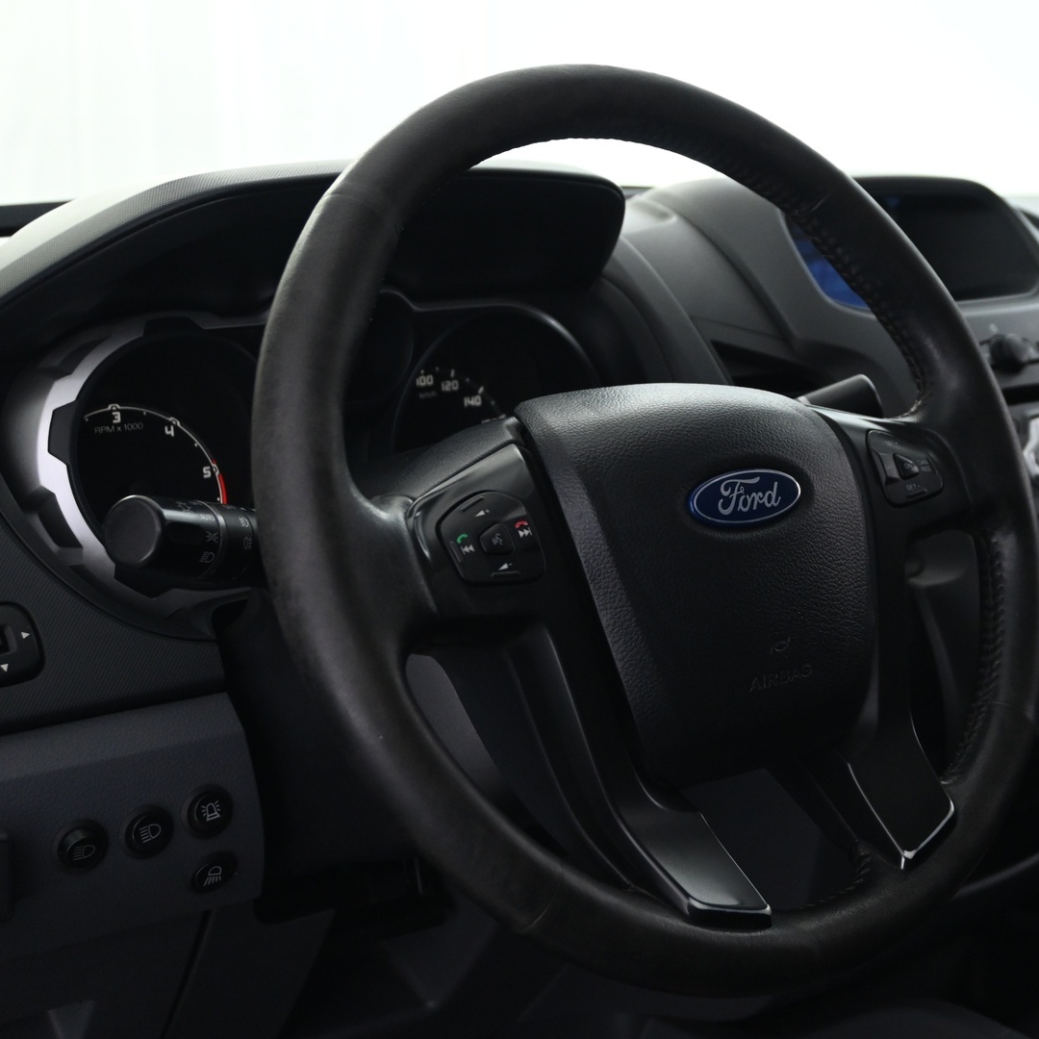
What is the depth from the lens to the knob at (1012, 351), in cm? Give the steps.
Edges: (989, 354), (1038, 354)
Physical size across the line of sight ≈ 3.1 cm
Apparent size = 1038 − 989 = 49 px
Focal length ≈ 1770 px
Distance = focal length × physical size / apparent size = 1770 × 3.1 / 49 = 112.0 cm
